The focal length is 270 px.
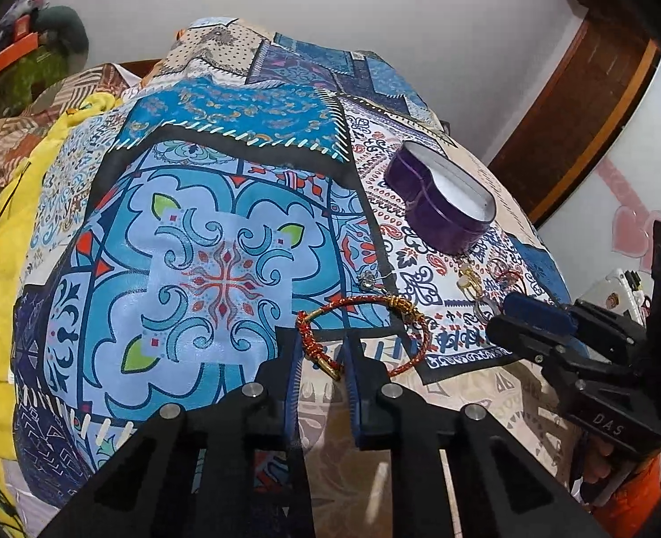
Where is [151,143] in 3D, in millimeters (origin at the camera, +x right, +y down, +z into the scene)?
(-123, -87, 144)

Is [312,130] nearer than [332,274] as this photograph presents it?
No

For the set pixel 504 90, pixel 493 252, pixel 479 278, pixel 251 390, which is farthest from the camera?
pixel 504 90

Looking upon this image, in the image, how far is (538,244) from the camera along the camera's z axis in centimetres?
32.2

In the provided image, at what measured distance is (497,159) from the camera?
1838mm

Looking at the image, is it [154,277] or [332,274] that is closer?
[154,277]

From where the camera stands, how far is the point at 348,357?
10.3cm

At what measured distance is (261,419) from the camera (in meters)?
0.07

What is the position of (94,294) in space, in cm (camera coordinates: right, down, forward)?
(-10.5, 1.2, 8.7)

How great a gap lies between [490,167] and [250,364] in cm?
246.1

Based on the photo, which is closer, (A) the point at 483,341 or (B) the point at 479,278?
(A) the point at 483,341

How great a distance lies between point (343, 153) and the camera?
0.23 m

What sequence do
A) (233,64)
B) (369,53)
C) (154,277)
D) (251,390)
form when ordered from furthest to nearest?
(369,53) > (233,64) > (154,277) > (251,390)

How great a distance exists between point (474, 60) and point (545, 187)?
3.181ft

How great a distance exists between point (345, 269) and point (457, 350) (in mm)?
82

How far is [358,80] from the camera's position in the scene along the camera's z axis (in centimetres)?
63.4

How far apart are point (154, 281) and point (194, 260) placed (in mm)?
22

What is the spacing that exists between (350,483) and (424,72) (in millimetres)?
1889

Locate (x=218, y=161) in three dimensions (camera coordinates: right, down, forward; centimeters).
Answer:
(-6.9, -6.6, 14.9)

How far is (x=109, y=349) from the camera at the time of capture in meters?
0.08

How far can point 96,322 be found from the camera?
83 mm

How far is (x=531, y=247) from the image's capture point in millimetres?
288

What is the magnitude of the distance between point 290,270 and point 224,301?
3.9 centimetres
